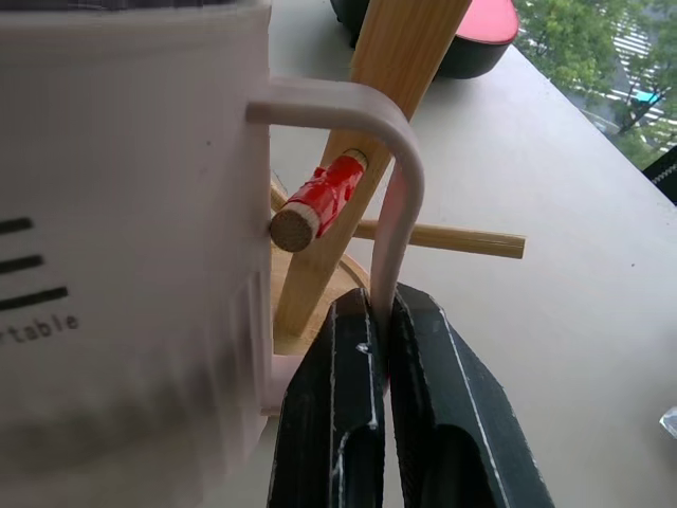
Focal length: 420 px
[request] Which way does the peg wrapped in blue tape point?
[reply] The tape around the peg is red, not blue, and the peg's free end points toward the lower left.
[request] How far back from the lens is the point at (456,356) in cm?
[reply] I'd estimate 6.8 centimetres.
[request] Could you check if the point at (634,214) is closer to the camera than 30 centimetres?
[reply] no
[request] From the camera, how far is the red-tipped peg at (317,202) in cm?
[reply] Approximately 8.3 centimetres.
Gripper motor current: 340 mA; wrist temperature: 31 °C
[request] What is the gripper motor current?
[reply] 340 mA
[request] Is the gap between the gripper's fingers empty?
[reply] No, the fingers are closed on the handle of a pale container.
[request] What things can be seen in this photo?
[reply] There is a pale container with a handle, a wooden stand with pegs, a pink-and-black object, a black gripper, a white surface, and trees outside.
